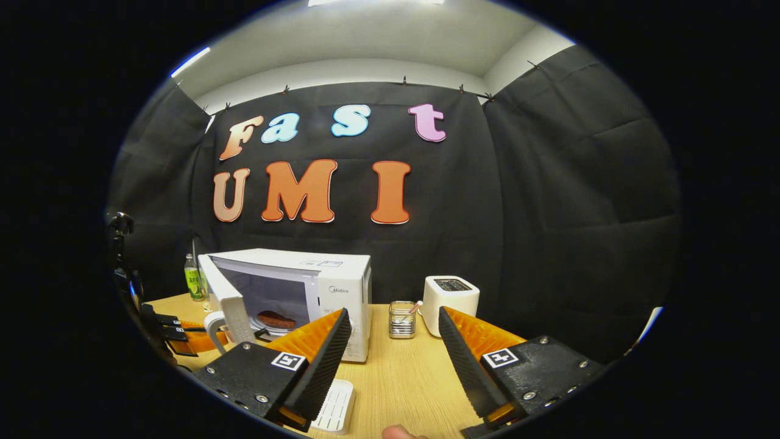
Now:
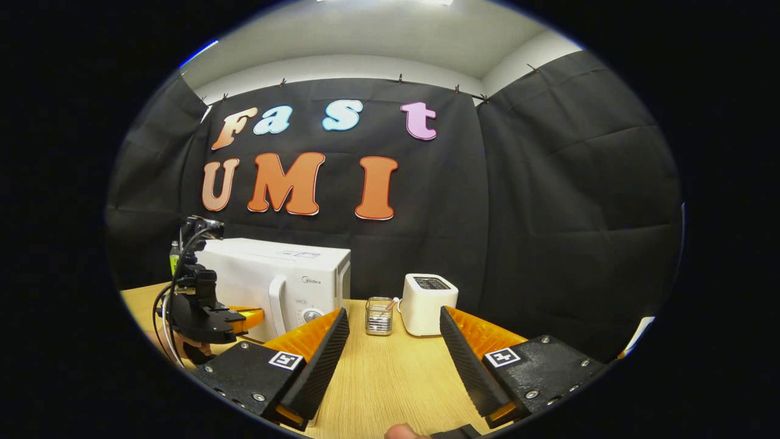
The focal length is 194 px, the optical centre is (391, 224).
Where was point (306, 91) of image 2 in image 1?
[311, 97]
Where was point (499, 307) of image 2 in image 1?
[516, 305]
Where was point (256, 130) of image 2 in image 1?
[264, 139]
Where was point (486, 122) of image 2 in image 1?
[493, 121]
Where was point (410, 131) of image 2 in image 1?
[419, 133]
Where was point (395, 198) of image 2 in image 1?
[410, 202]
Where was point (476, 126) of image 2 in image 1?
[484, 126]
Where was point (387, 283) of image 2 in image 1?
[409, 287]
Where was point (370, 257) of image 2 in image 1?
[390, 262]
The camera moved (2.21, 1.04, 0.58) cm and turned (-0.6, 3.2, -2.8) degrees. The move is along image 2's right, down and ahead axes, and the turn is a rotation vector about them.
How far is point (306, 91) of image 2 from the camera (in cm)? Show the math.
Same point in image 1: (311, 97)
Lens distortion: too large to triangulate
Estimated depth ≈ 72.7 cm
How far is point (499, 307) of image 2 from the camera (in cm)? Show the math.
Same point in image 1: (516, 305)
Lens distortion: too large to triangulate
Estimated depth ≈ 66.3 cm
